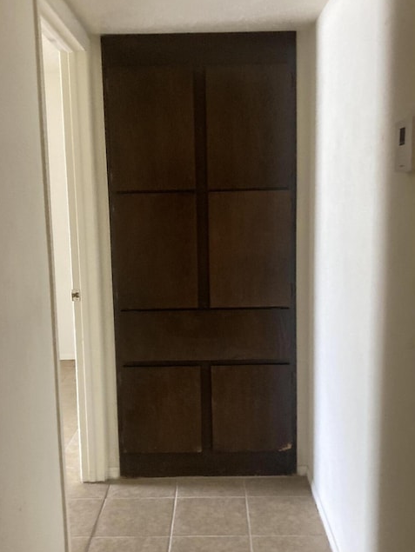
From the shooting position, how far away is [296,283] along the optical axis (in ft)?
9.40

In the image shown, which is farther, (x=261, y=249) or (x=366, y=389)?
(x=261, y=249)

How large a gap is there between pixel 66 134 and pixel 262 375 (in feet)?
5.02

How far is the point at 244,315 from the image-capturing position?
2878 millimetres

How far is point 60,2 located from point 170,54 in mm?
695

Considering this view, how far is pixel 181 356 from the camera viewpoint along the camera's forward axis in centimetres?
290

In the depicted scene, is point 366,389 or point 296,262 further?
point 296,262

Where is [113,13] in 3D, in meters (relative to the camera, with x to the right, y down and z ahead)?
(-0.39, -1.09, 2.38)

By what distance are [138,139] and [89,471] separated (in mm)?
1706

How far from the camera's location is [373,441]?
5.76 feet

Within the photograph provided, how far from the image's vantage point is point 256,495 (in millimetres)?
2809

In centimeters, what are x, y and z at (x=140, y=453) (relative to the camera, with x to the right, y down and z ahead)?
(-35, 92, 297)

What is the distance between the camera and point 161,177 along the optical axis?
279 cm

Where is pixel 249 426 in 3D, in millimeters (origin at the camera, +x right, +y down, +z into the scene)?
(215, 776, 2946)

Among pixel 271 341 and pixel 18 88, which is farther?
pixel 271 341

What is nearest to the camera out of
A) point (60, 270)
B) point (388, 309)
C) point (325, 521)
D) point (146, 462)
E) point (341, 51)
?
point (388, 309)

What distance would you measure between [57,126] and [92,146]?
2343 millimetres

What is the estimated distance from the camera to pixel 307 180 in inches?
110

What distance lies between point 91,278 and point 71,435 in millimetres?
1205

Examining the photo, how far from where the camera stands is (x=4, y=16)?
1.54m

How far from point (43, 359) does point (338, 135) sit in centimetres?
136

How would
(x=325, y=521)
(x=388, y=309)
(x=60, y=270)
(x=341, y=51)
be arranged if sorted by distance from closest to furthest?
(x=388, y=309) < (x=341, y=51) < (x=325, y=521) < (x=60, y=270)

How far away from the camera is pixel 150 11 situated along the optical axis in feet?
7.79
